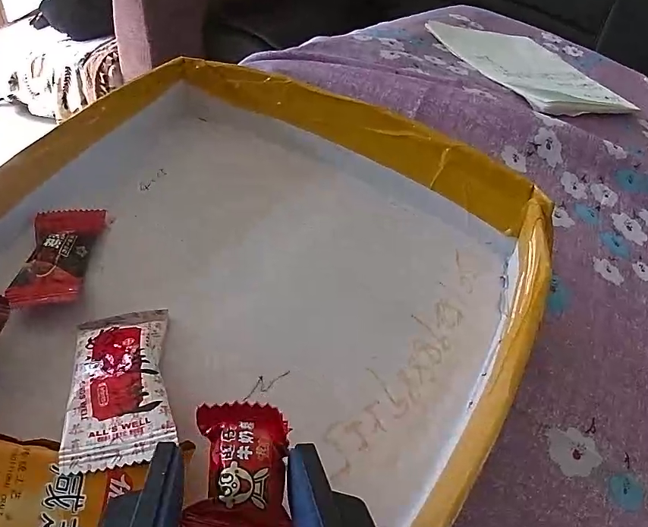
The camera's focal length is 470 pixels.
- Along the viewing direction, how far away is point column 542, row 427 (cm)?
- Roughly 16.4 cm.
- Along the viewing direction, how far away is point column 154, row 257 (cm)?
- Roughly 19.8 cm.
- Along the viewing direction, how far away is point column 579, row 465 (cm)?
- Roughly 15.3 cm.
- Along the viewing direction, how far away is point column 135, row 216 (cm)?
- Roughly 21.4 cm.
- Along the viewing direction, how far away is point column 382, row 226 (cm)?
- Roughly 22.3 cm.
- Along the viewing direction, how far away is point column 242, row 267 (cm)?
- Roughly 19.8 cm.
